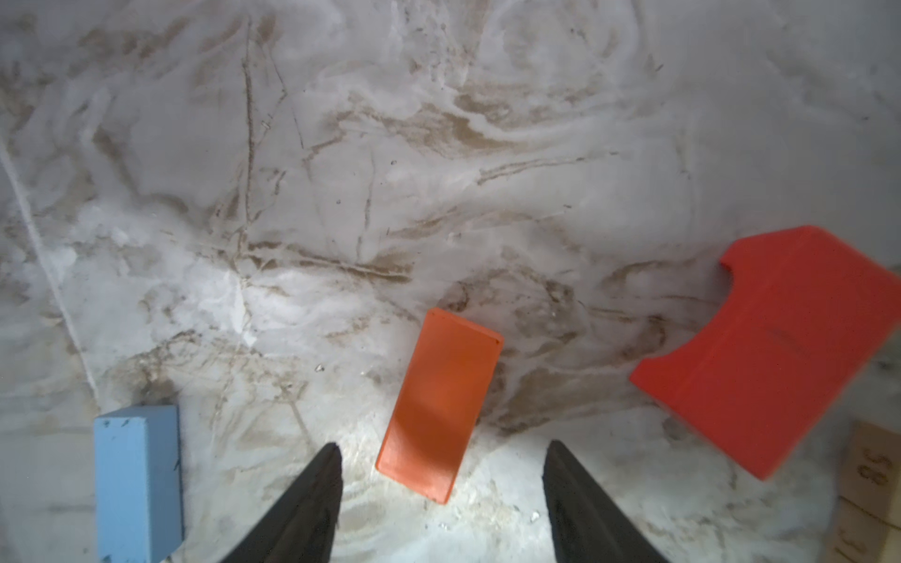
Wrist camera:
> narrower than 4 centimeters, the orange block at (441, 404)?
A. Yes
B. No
A
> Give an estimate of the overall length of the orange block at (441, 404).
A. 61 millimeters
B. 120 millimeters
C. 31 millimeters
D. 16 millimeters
A
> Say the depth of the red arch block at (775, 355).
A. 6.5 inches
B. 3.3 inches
B
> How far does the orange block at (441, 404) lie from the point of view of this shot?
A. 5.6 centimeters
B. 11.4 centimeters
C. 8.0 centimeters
B
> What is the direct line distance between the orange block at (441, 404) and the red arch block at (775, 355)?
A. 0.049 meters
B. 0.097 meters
B
